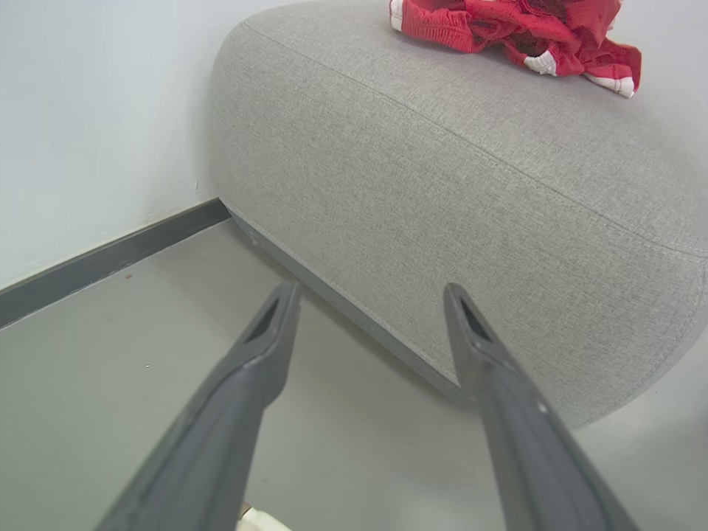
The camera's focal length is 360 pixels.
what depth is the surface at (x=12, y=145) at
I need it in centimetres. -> 35.1 cm
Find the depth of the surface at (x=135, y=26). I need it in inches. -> 15.0 in
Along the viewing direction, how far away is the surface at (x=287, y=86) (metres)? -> 0.353 m
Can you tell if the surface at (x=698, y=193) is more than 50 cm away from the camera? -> Nope
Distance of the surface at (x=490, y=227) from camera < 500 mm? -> Yep
